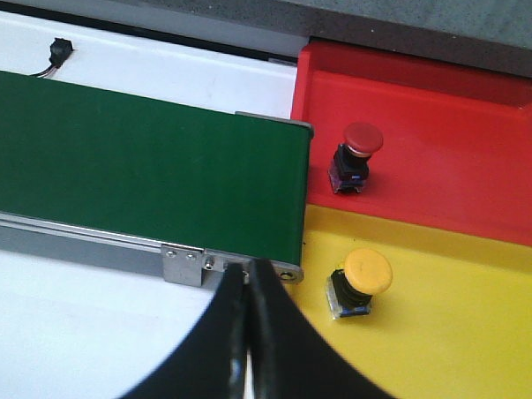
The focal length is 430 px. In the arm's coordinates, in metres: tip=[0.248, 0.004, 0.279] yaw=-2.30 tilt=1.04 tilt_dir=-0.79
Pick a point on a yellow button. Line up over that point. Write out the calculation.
Yellow button: at (368, 273)
Where the gripper would land: below the picture
Offset right in the picture ≈ 0.106 m
Offset up in the picture ≈ 0.102 m
Picture right, in the arm's axes = (cos(yaw), sin(yaw)) = (cos(-2.30), sin(-2.30)) = (-0.666, -0.746)
Picture up, in the arm's axes = (-sin(yaw), cos(yaw)) = (0.746, -0.666)
Move = offset right × picture right + offset up × picture up = 0.106 × (-0.666, -0.746) + 0.102 × (0.746, -0.666) = (0.005, -0.147) m
Target = tip + move = (0.248, 0.004) + (0.005, -0.147) = (0.253, -0.143) m
Length of the move = √(0.005² + (-0.147)²) = 0.147 m
Lined up before the move (within 0.02 m)? 0.147 ≥ 0.02, so no
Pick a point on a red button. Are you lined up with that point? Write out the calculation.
Red button: at (364, 138)
Where the gripper would land: below the picture
Offset right in the picture ≈ 0.124 m
Offset up in the picture ≈ 0.236 m
Picture right, in the arm's axes = (cos(yaw), sin(yaw)) = (cos(-2.30), sin(-2.30)) = (-0.666, -0.746)
Picture up, in the arm's axes = (-sin(yaw), cos(yaw)) = (0.746, -0.666)
Move = offset right × picture right + offset up × picture up = 0.124 × (-0.666, -0.746) + 0.236 × (0.746, -0.666) = (0.093, -0.250) m
Target = tip + move = (0.248, 0.004) + (0.093, -0.250) = (0.341, -0.246) m
Length of the move = √(0.093² + (-0.250)²) = 0.267 m
Lined up (within 0.02 m)? 0.267 ≥ 0.02, so no
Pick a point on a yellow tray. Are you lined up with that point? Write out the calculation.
Yellow tray: at (446, 333)
Where the gripper would land: below the picture
Offset right in the picture ≈ 0.195 m
Offset up in the picture ≈ 0.085 m
Picture right, in the arm's axes = (cos(yaw), sin(yaw)) = (cos(-2.30), sin(-2.30)) = (-0.666, -0.746)
Picture up, in the arm's axes = (-sin(yaw), cos(yaw)) = (0.746, -0.666)
Move = offset right × picture right + offset up × picture up = 0.195 × (-0.666, -0.746) + 0.085 × (0.746, -0.666) = (-0.066, -0.202) m
Target = tip + move = (0.248, 0.004) + (-0.066, -0.202) = (0.182, -0.198) m
Length of the move = √((-0.066)² + (-0.202)²) = 0.213 m
Lined up (within 0.02 m)? 0.213 ≥ 0.02, so no
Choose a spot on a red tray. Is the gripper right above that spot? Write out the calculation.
Red tray: at (450, 169)
Where the gripper would land: below the picture
Offset right in the picture ≈ 0.252 m
Offset up in the picture ≈ 0.269 m
Picture right, in the arm's axes = (cos(yaw), sin(yaw)) = (cos(-2.30), sin(-2.30)) = (-0.666, -0.746)
Picture up, in the arm's axes = (-sin(yaw), cos(yaw)) = (0.746, -0.666)
Move = offset right × picture right + offset up × picture up = 0.252 × (-0.666, -0.746) + 0.269 × (0.746, -0.666) = (0.033, -0.367) m
Target = tip + move = (0.248, 0.004) + (0.033, -0.367) = (0.281, -0.363) m
Length of the move = √(0.033² + (-0.367)²) = 0.368 m
Lined up (within 0.02 m)? 0.368 ≥ 0.02, so no
